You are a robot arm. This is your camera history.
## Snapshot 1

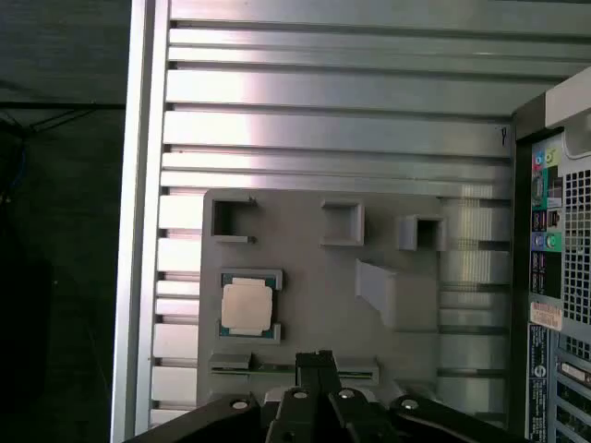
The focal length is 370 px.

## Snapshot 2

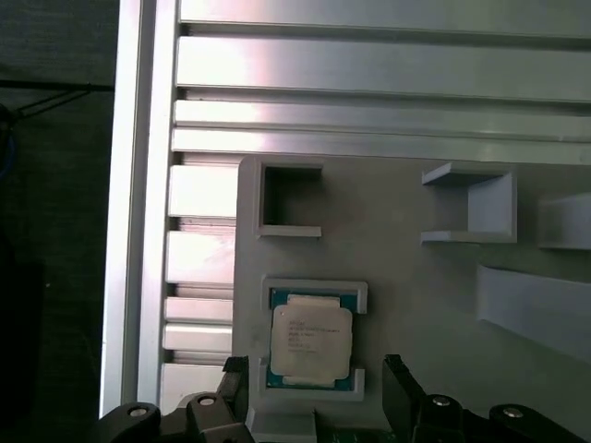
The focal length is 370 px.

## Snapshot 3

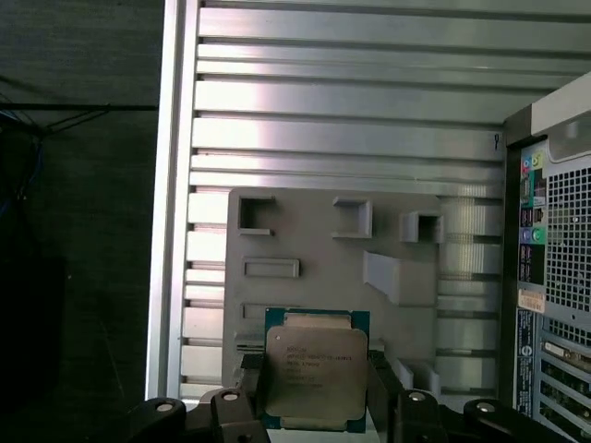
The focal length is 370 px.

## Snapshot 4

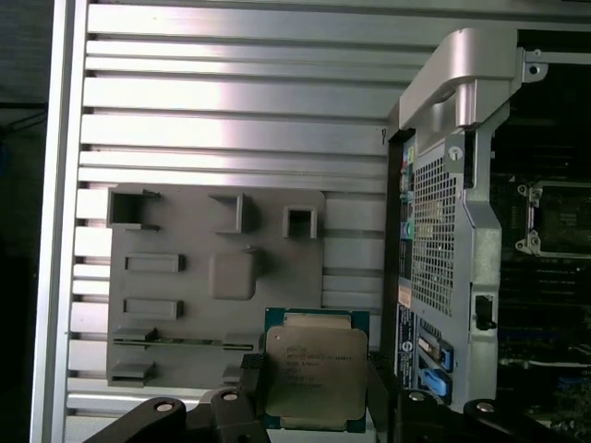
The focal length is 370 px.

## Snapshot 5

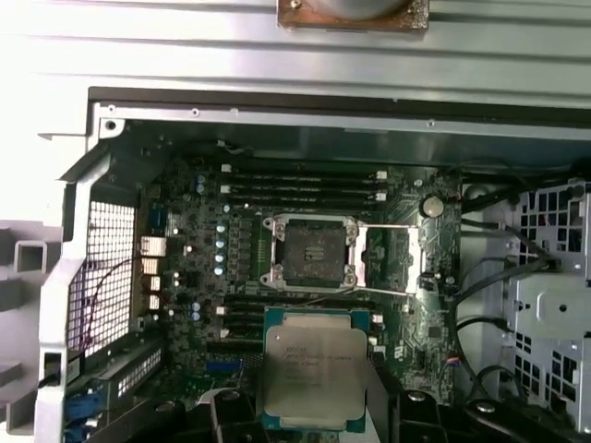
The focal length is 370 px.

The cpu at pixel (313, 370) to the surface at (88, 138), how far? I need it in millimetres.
Straight line: 183 mm.
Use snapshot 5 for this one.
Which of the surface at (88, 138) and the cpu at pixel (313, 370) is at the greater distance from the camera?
It's the surface at (88, 138).
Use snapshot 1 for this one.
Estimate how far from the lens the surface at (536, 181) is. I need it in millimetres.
It's 316 mm away.
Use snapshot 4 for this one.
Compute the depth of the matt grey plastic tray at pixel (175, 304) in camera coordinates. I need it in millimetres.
Its depth is about 363 mm.
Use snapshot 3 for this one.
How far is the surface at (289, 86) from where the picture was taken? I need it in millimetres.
387 mm or so.
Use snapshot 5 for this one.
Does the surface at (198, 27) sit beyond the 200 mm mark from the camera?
Yep.
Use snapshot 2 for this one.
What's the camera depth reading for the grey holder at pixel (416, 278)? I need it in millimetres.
Estimated at 213 mm.
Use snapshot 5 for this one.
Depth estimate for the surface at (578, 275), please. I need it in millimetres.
It's 281 mm away.
